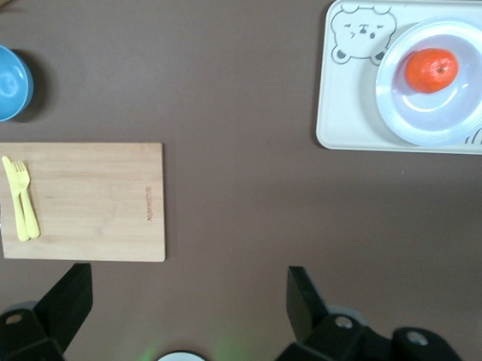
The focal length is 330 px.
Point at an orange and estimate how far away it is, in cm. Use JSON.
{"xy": [431, 69], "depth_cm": 54.2}
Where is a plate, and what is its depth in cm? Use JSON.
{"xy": [425, 117], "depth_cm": 61.0}
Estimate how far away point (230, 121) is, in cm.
62.3
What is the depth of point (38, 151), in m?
0.63
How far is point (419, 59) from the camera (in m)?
0.56
